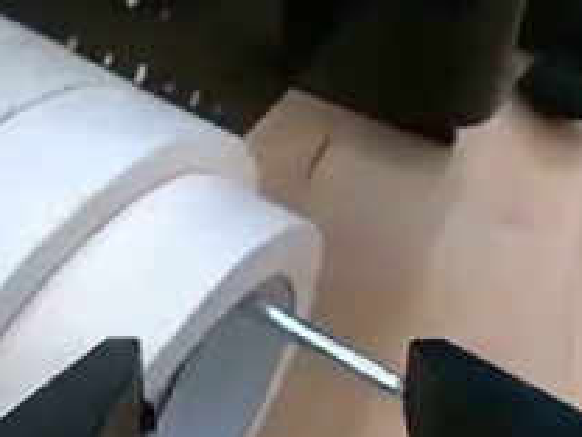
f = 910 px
Quick one: depth of the surface at (202,43)?
0.280m
Depth to the surface at (320,191), please.
0.341m
Distance between the surface at (278,421) and the surface at (202,43) please
0.117m
I want to know how far the surface at (516,169) is from the camera.
0.355m
What's the depth to the surface at (110,26)?
0.231m
What's the depth of the surface at (527,301) in this frame?
0.309m
Seen from the camera, which is farther off, the surface at (339,245) or the surface at (278,421)?
the surface at (339,245)
